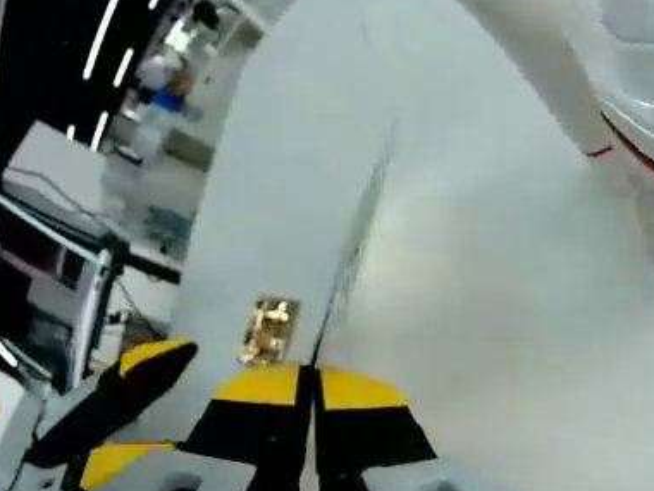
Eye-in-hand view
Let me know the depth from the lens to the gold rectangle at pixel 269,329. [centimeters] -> 29 centimeters
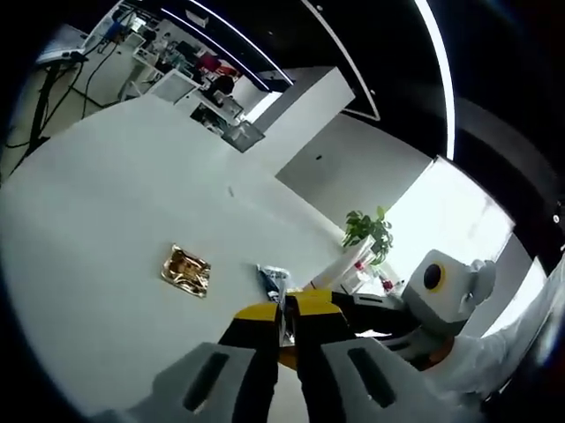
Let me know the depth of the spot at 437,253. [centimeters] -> 12 centimeters
